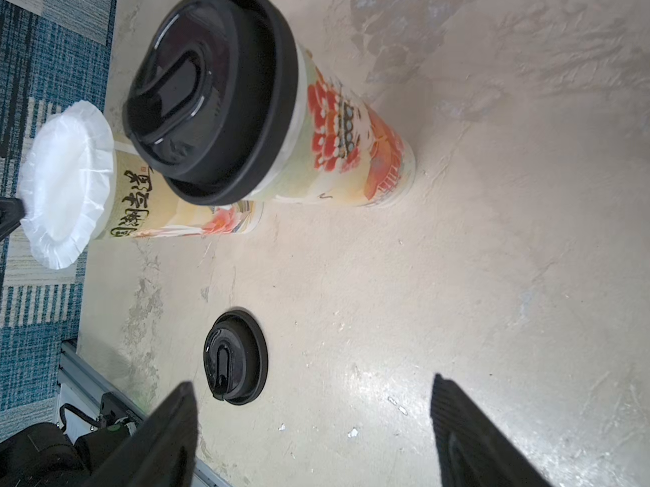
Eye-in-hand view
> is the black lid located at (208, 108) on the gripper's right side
No
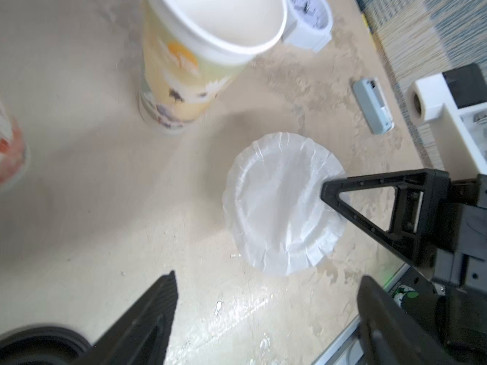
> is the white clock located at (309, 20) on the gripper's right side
Yes
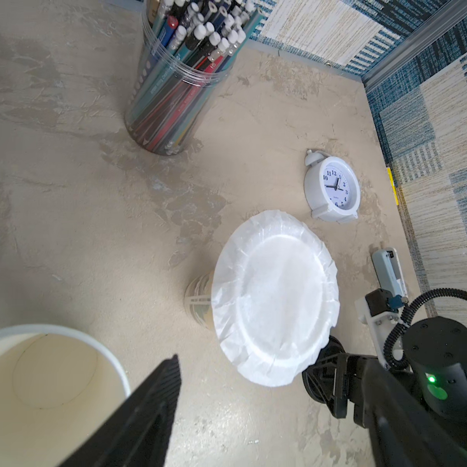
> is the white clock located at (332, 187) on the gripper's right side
Yes
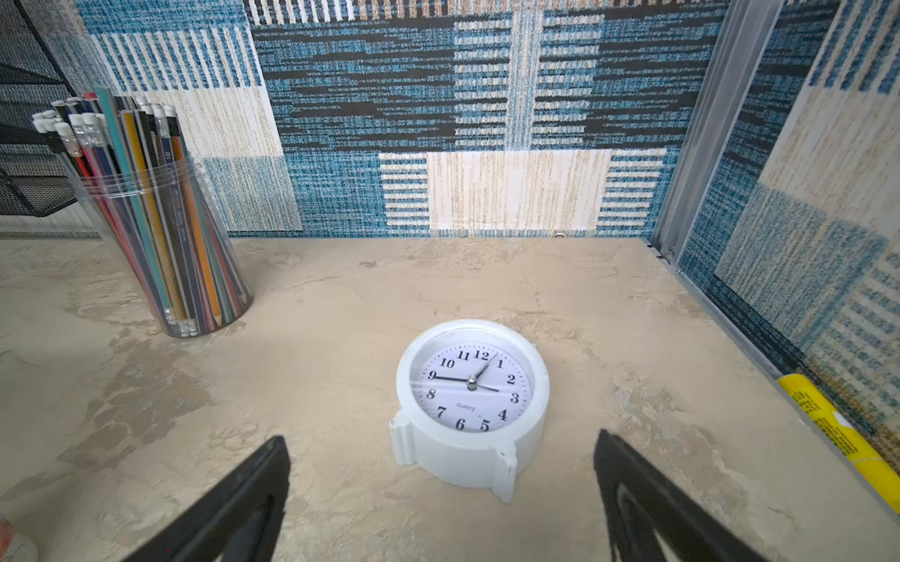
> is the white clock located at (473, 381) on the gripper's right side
Yes
